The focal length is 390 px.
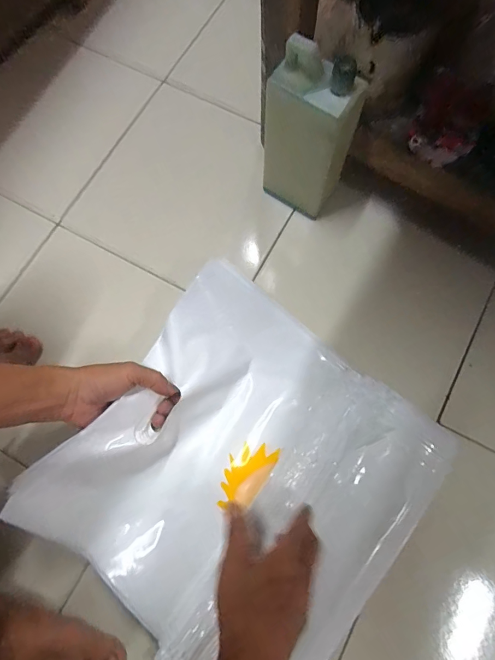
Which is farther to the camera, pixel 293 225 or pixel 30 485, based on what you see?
pixel 293 225

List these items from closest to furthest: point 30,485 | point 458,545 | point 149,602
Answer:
point 30,485 < point 149,602 < point 458,545

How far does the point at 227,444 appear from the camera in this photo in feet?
1.607

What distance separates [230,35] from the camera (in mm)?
672

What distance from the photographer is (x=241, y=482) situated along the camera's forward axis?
0.467 m

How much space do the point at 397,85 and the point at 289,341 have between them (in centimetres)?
31.1

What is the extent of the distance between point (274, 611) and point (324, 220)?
0.483 meters

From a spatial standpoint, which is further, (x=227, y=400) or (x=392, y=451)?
(x=227, y=400)

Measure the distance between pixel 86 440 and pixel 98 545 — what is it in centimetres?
13.7

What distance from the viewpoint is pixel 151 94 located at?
64.5 centimetres

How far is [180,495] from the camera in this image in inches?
18.72

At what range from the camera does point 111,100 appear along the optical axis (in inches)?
25.21

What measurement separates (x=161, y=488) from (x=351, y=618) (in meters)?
0.248

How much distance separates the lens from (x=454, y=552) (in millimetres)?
576

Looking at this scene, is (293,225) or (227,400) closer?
(227,400)

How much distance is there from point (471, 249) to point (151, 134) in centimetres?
50.2

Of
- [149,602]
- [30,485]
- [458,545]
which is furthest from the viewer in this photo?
[458,545]

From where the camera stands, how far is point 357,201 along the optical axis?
0.569 metres

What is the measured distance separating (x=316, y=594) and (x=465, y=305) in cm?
40.2

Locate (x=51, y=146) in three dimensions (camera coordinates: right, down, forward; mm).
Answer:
(-308, -287, 618)

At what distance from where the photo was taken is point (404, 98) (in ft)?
1.483

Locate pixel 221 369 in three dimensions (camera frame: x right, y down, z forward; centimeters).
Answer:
(-3.1, 4.7, 47.3)

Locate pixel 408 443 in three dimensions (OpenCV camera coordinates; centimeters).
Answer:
(18.0, 12.8, 44.2)
